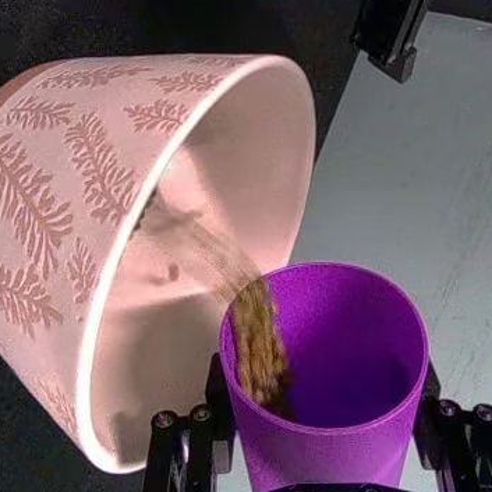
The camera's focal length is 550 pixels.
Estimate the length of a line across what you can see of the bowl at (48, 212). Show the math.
True size: about 10.1 cm
Edge pixels: (15, 373), (211, 55)
Size in pixels = sqrt((211 - 15)^2 + (373 - 55)^2) = 374 px
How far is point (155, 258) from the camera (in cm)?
23.9
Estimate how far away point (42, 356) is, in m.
0.130
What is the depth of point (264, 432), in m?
0.134
